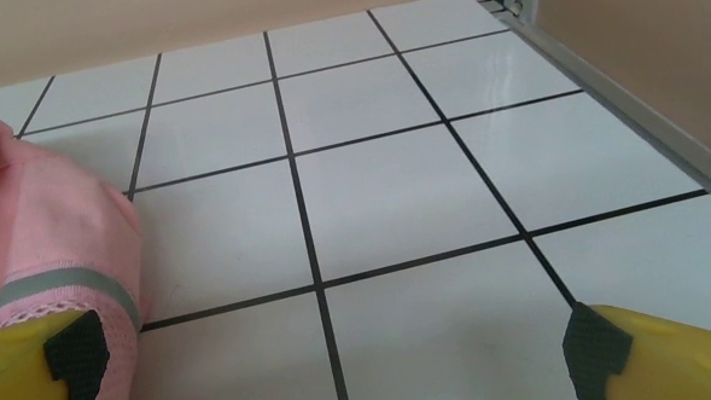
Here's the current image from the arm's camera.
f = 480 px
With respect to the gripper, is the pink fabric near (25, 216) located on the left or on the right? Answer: left
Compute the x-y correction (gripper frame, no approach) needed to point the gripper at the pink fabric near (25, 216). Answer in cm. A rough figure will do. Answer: left 12cm / down 3cm
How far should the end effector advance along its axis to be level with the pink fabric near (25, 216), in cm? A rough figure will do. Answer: 9cm
